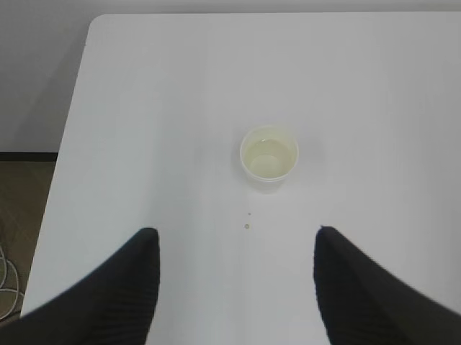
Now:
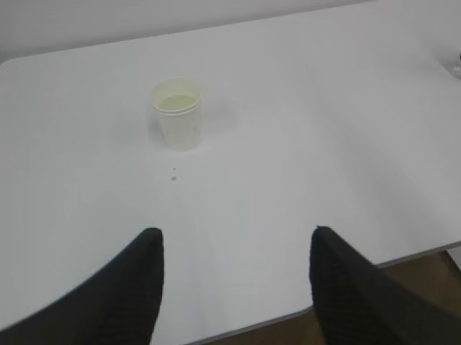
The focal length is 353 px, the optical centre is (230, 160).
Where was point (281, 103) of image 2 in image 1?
[382, 156]
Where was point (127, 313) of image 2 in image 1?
on the gripper
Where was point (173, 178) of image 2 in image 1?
[246, 226]
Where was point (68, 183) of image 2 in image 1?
[147, 202]
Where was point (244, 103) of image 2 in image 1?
[340, 145]
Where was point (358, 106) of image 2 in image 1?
out of view
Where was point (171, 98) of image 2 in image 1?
[263, 141]
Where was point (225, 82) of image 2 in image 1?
[325, 107]
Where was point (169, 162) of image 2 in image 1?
[246, 203]
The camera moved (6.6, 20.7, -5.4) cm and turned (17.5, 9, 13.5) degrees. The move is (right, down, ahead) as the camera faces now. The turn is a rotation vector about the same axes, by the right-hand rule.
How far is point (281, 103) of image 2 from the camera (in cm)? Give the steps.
In image 1: (382, 156)
Lens distortion: small
Corrected for the turn = (382, 156) rotated by (-17.5, -9, -13.5) degrees = (331, 234)
Disparity in y = 234 - 103 = 131 px
Pixels from centre = 234 - 160 = 74 px
Depth = (focal length × move down - pixels from centre × move ahead) / disparity = (353 × 20.7 - 74 × (-5.4)) / 131 = (7307.1 - (-399.6)) / 131 = 7706.7 / 131 = 58.8 cm
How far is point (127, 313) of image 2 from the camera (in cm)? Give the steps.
In image 1: it moves with the camera, so can't triangulate
Depth by eye ≈ 8.4 cm
